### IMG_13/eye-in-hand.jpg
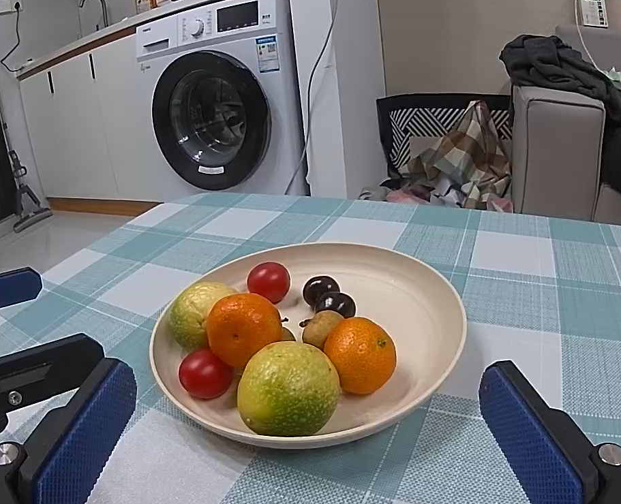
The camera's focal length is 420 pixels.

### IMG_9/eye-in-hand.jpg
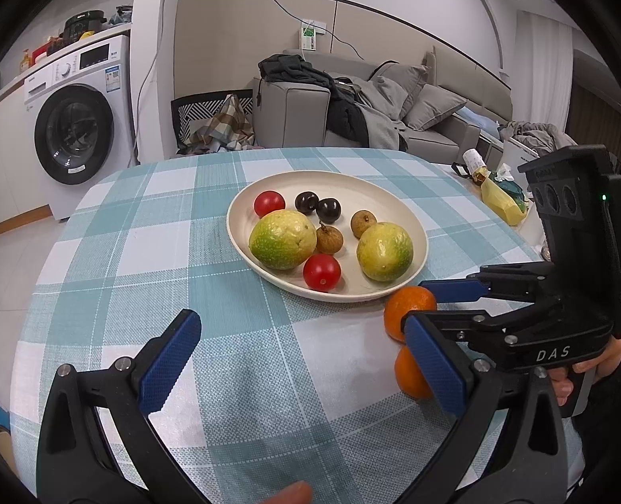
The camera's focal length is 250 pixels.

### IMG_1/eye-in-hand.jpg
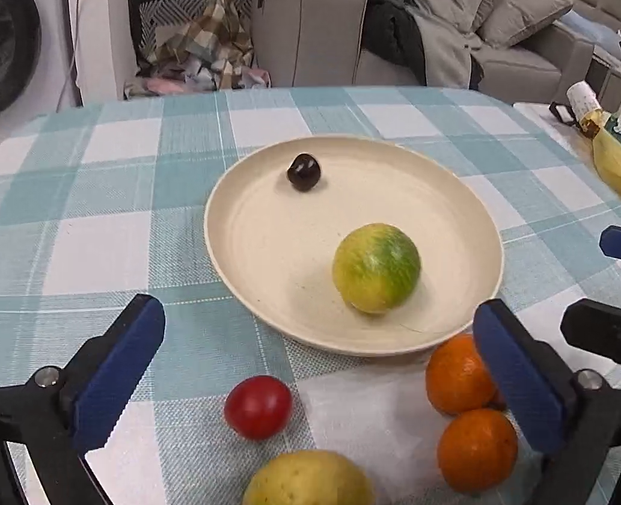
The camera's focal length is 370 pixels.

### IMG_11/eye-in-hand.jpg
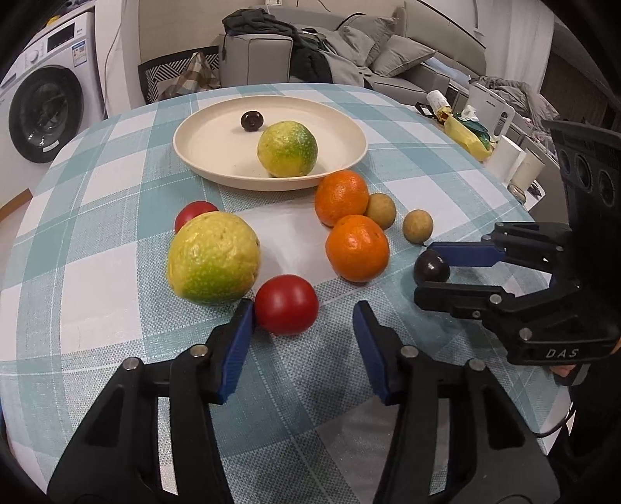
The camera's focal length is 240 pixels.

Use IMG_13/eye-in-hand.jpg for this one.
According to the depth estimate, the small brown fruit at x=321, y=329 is 0.24 m from the camera.
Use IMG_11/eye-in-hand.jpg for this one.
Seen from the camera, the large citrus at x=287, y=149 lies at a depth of 0.16 m.
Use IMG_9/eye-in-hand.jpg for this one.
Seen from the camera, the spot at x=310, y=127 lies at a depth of 0.88 m.
